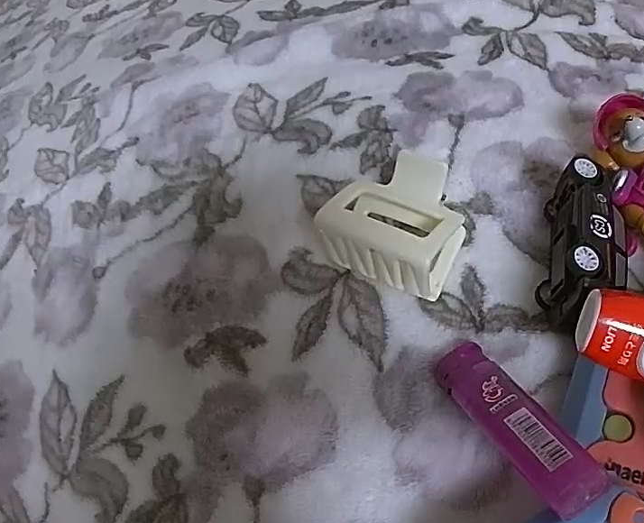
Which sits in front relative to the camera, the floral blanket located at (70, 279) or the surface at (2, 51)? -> The floral blanket located at (70, 279)
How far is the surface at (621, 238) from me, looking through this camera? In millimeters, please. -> Around 190 millimeters
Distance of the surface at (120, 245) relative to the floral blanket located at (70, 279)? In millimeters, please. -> Around 33 millimeters
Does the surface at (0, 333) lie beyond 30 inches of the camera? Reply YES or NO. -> NO
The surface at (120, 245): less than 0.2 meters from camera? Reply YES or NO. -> NO
